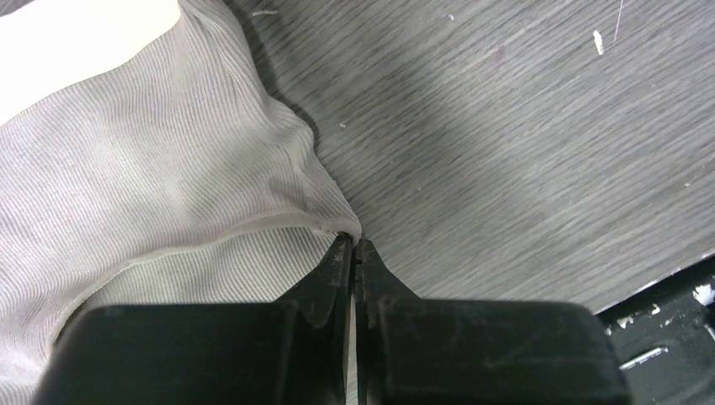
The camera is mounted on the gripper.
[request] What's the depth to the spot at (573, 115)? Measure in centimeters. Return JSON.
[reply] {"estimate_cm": 13.7}
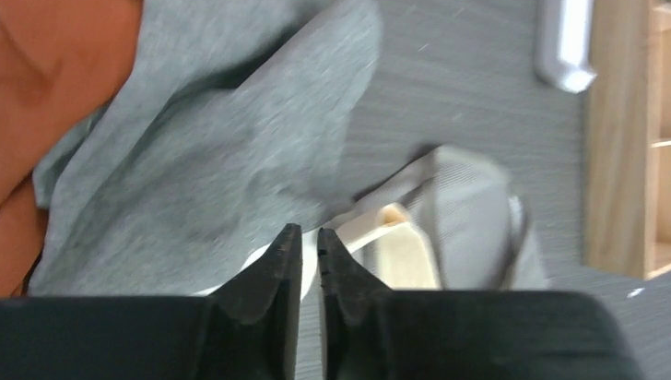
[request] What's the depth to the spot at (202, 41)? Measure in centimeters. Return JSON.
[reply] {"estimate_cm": 14.7}
